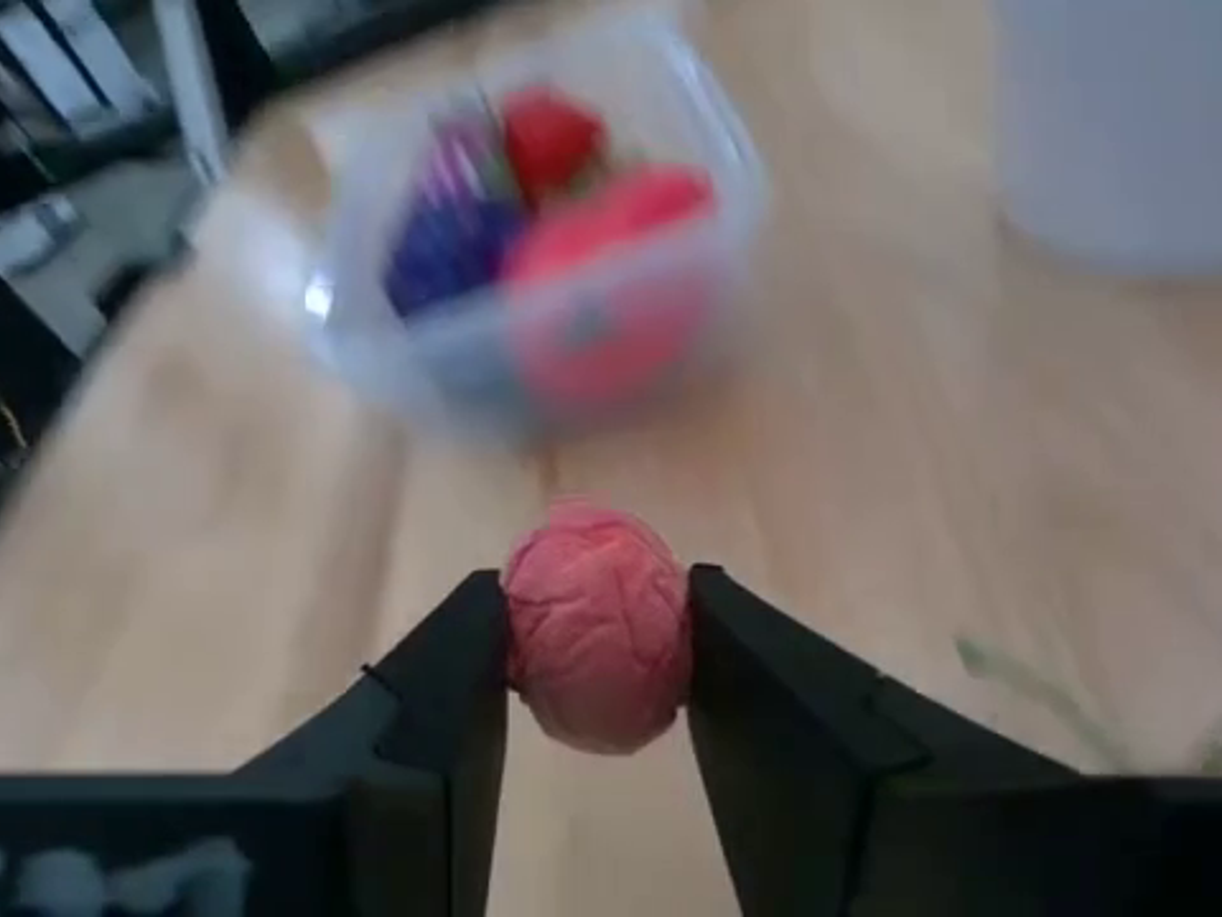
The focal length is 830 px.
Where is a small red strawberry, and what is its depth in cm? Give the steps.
Location: (551, 128)
Edge pixels: (508, 157), (592, 114)
Span in pixels = √((592 - 508)² + (157 - 114)²) = 94 px
Real span ≈ 3.1 cm
Depth = focal length · real span / span in pixels = 830 · 3.1 / 94 = 27.4 cm
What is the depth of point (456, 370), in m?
0.203
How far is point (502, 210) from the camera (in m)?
0.247
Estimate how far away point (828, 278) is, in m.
0.235
